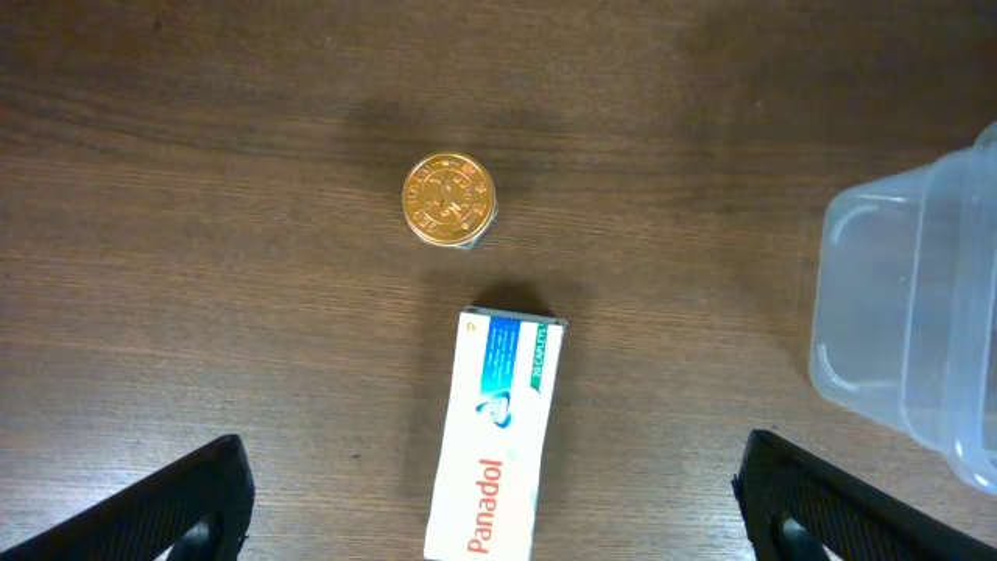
Prompt: To centre the container located at (x=912, y=359) in a zoomed-in view, which direction should the view window pan, right or left?
Response: right

Prompt: If you stood beside the camera facing the same way as the lens, which side is the container located at (x=912, y=359) on, left or right?
Response: right

